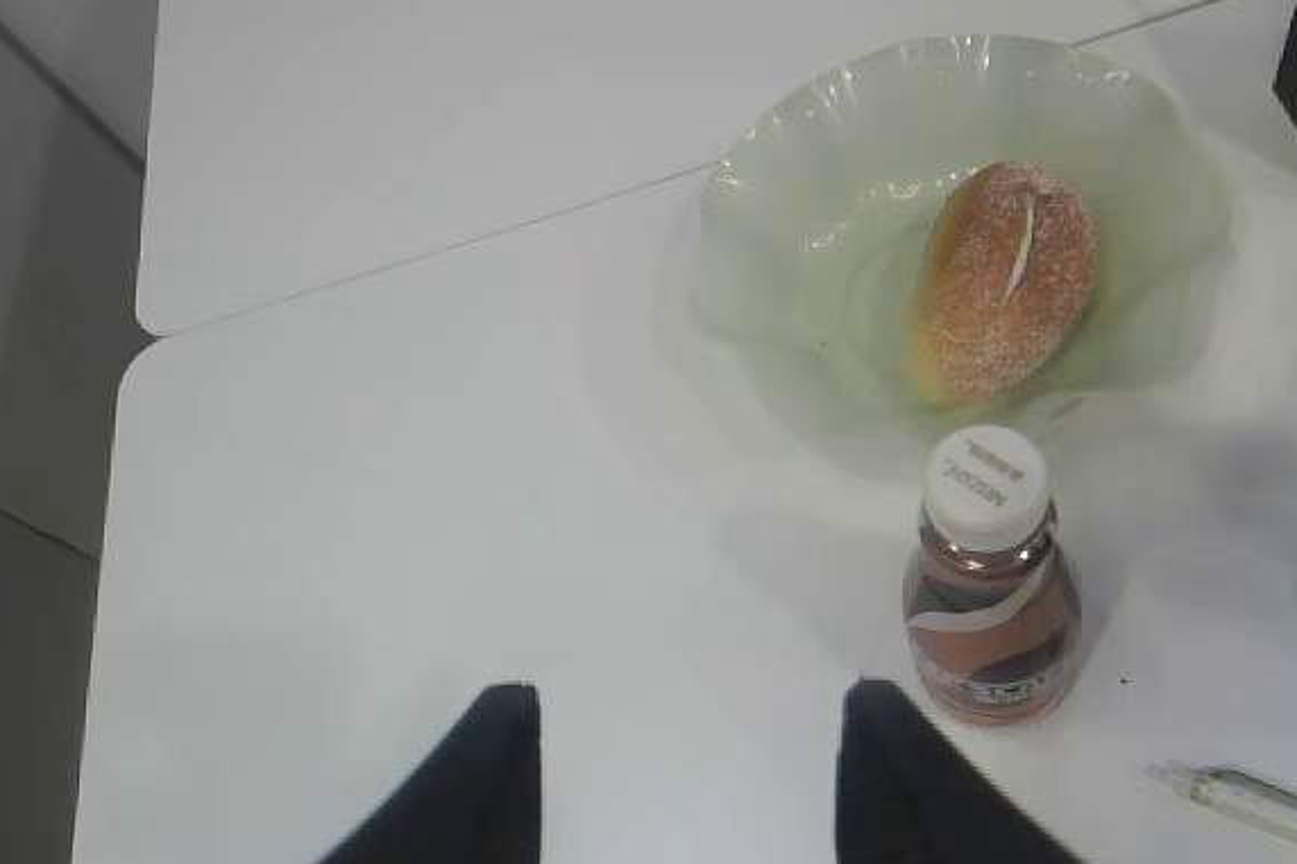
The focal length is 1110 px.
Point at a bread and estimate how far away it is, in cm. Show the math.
Position in the image: (1001, 280)
Edges: (975, 403), (1036, 168)
Apparent size = sqrt((1036 - 975)**2 + (403 - 168)**2) = 243 px
Real size ~ 10.1 cm
Depth = focal length * real size / apparent size = 1110 * 10.1 / 243 = 46.1 cm
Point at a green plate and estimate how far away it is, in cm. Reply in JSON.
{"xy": [776, 257], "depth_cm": 52.3}
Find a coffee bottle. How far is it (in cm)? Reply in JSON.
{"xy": [987, 579], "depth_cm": 31.3}
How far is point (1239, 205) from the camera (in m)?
0.499
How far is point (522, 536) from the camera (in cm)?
51.8
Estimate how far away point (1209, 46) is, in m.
0.542
